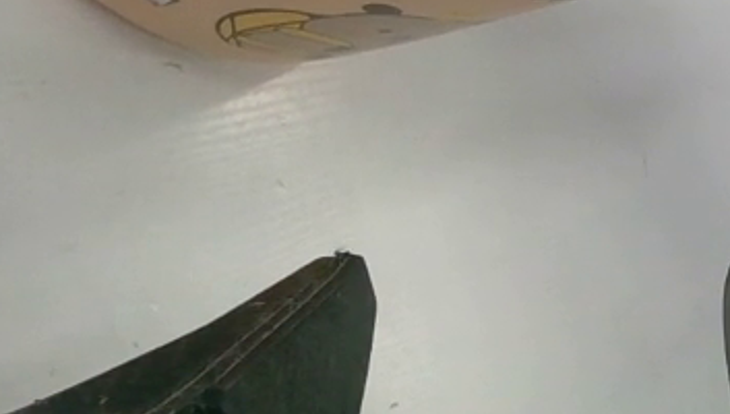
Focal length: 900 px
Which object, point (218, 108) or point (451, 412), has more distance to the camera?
point (451, 412)
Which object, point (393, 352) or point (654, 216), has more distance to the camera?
point (654, 216)
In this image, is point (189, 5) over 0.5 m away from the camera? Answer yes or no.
no
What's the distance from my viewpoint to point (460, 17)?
0.269 m
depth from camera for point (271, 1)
0.276 m
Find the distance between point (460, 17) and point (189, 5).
0.086 m
